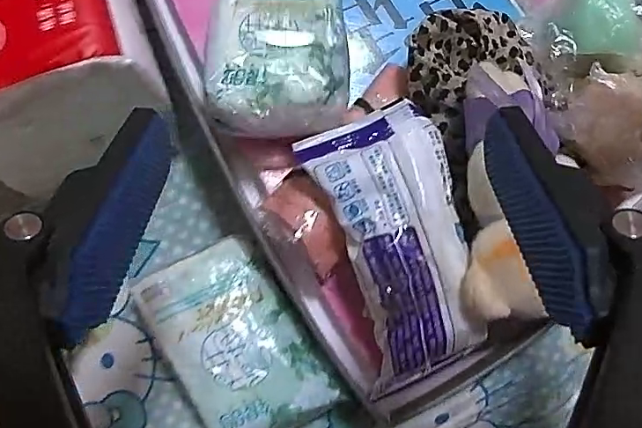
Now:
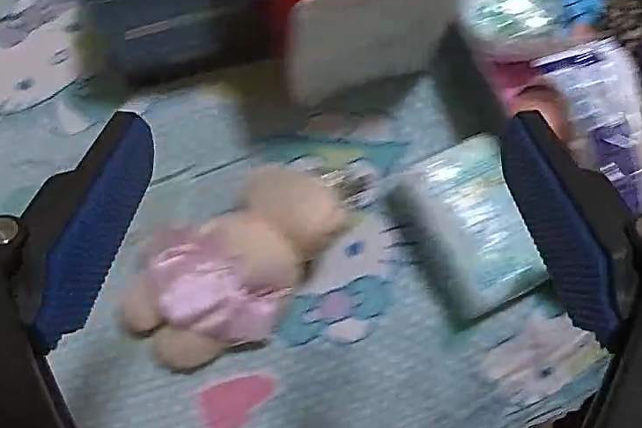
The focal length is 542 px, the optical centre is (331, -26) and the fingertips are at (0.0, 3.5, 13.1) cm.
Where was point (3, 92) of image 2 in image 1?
out of view
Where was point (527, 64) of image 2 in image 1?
[290, 145]
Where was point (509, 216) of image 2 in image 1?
[258, 346]
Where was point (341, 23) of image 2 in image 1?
[1, 132]
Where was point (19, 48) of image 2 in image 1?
out of view
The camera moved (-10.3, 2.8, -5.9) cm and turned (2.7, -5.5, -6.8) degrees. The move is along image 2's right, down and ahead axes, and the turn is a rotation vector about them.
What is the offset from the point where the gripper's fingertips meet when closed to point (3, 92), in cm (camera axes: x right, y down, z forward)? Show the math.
Match in image 1: out of view, so can't triangulate
Estimated depth ~ 24.1 cm
Right of the camera ~ -17.2 cm
Down from the camera ~ 6.2 cm
From the fingertips = (right, down, depth) - fingertips = (-17.2, 6.2, 24.1) - (0.0, 3.5, 13.1) = (-17.2, 2.7, 11.0) cm
Is that point where the fingertips would close? no
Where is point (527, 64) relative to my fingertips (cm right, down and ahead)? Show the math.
Match in image 1: (290, 145)
Lens distortion: small
With the camera's turn undone = (290, 145) rotated by (-2.7, 5.5, 6.8) degrees = (320, 170)
Disparity in x = 320 - 527 = -207 px
Pixels from centre = 320 - 331 = -11 px
Depth = (focal length * move right - pixels from centre * move ahead) / disparity = (542 * (-10.3) - (-11) * (-5.9)) / (-207) = (-5582.6 - 64.9) / (-207) = -5647.5 / (-207) = 27.3 cm
Right of the camera ~ 10.4 cm
Down from the camera ~ 4.8 cm
From the fingertips = (right, down, depth) - fingertips = (10.4, 4.8, 27.3) - (0.0, 3.5, 13.1) = (10.4, 1.3, 14.2) cm
Is that point where the fingertips would close? no
